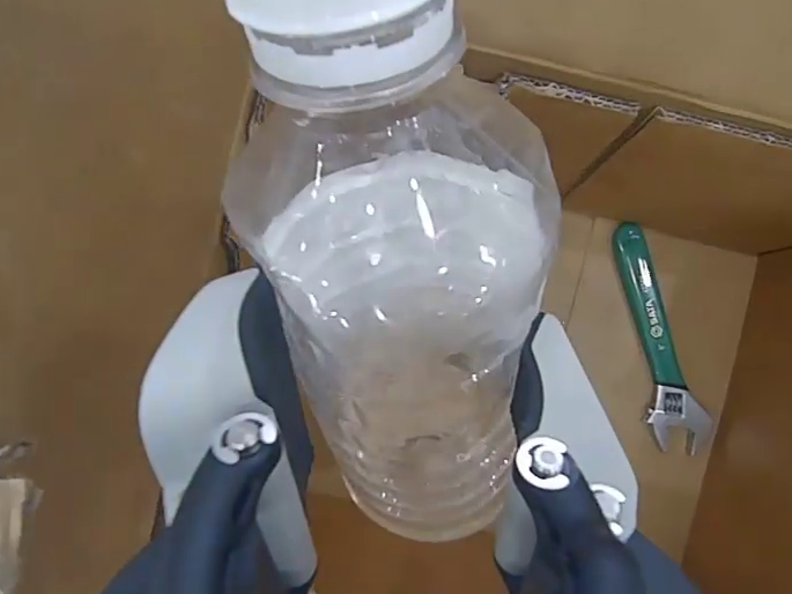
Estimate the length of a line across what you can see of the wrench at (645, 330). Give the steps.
Actual size: about 15.5 cm
Opposite edges: (612, 237), (691, 455)
Size in the image = sqrt((691 - 612)^2 + (455 - 237)^2) = 232 px
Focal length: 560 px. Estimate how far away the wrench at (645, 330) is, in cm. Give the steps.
Distance from the camera = focal length * actual size / size in the image = 560 * 15.5 / 232 = 37.4 cm
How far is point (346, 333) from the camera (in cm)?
10.1
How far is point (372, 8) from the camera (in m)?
0.081
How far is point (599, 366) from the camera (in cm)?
36.8
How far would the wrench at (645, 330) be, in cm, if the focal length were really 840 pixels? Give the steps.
Distance from the camera = focal length * actual size / size in the image = 840 * 15.5 / 232 = 56.1 cm
